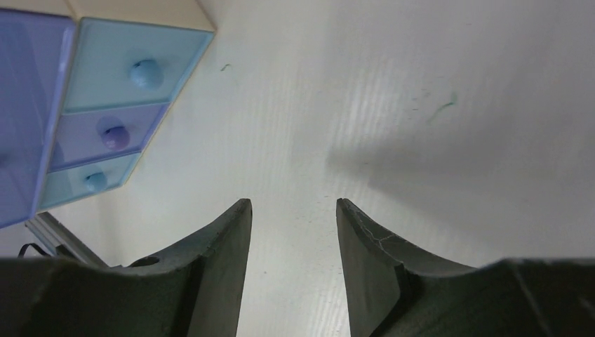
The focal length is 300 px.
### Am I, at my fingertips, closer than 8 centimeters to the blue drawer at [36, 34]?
nope

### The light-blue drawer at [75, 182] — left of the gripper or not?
yep

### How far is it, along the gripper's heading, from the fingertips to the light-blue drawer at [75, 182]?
Roughly 74 millimeters.

